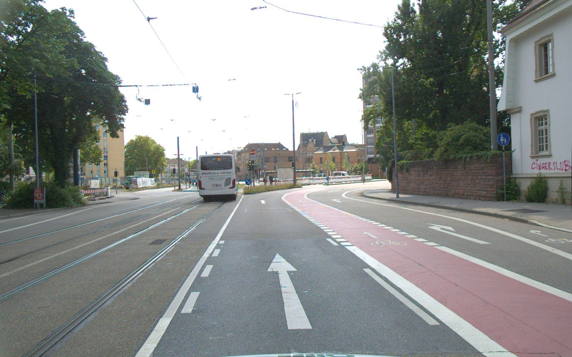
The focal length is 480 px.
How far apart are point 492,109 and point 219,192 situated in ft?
59.2

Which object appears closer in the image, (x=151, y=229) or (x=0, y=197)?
(x=151, y=229)

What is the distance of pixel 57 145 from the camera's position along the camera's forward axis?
33084 mm

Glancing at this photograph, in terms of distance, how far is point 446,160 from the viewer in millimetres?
30032

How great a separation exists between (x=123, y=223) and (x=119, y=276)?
1168 cm

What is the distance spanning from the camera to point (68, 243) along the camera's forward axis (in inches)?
491

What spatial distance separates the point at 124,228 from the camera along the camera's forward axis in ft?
53.1

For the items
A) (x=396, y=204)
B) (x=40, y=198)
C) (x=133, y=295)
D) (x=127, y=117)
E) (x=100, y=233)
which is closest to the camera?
(x=133, y=295)

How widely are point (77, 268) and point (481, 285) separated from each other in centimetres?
677

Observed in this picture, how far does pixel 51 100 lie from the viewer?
31.7 m

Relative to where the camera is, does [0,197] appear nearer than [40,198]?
No

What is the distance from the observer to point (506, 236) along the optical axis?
458 inches

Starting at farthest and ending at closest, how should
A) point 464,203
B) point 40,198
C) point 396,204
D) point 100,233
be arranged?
point 40,198
point 396,204
point 464,203
point 100,233

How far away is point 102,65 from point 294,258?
99.9 ft

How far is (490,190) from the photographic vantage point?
24.6 metres

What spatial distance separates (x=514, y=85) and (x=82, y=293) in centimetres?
2256

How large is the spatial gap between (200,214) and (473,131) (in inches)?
684

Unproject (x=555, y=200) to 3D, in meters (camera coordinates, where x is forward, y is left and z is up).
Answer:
(20.40, -11.24, -1.00)

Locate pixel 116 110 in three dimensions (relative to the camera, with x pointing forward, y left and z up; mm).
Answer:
(33627, 12191, 4325)

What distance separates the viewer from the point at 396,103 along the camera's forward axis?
37169 millimetres

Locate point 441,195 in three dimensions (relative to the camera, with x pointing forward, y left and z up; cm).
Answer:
(3068, -961, -121)

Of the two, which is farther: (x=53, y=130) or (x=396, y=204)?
(x=53, y=130)

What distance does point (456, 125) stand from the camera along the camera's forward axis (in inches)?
1159
